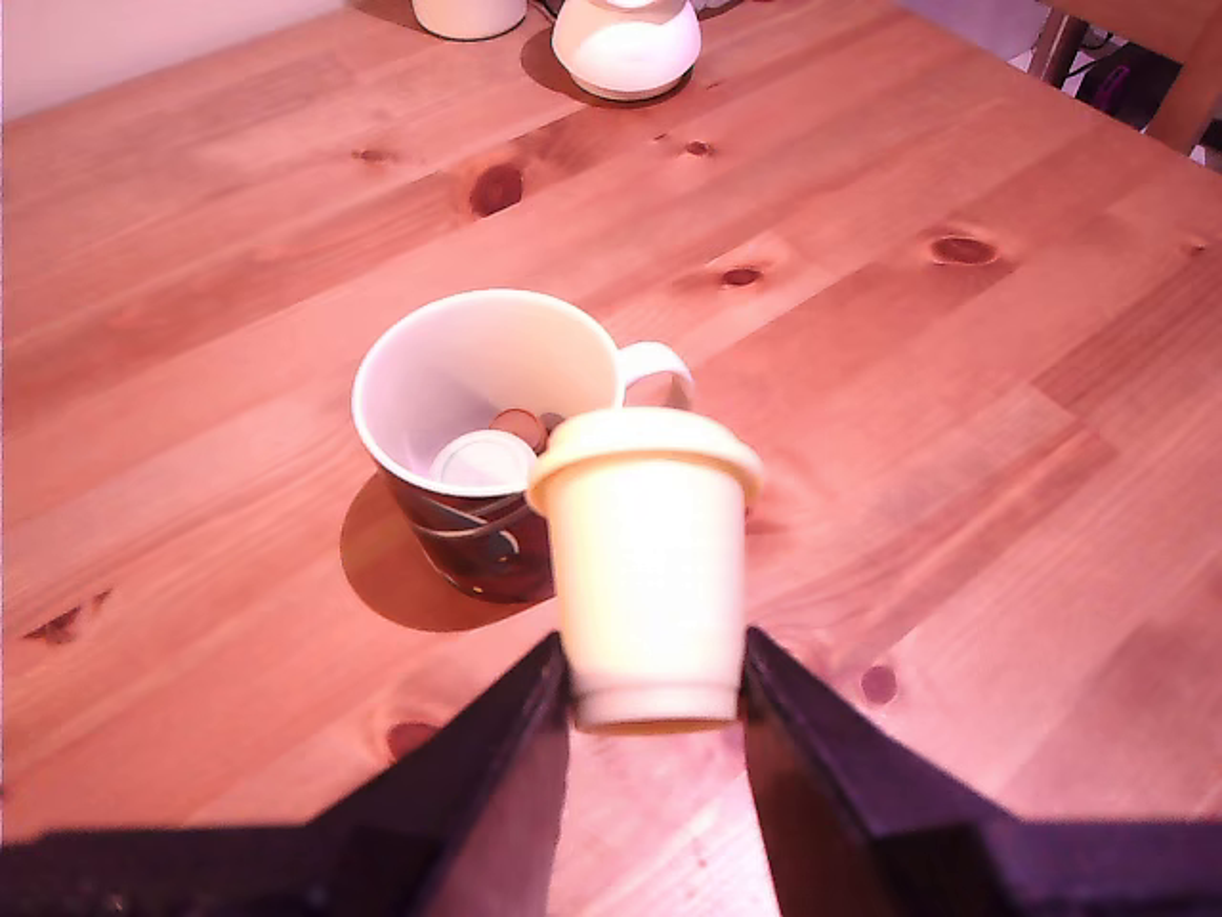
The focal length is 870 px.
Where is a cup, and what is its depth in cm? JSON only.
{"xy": [642, 491], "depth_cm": 11.9}
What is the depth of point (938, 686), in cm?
28.6
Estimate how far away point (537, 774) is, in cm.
10.8
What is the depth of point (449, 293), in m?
0.396
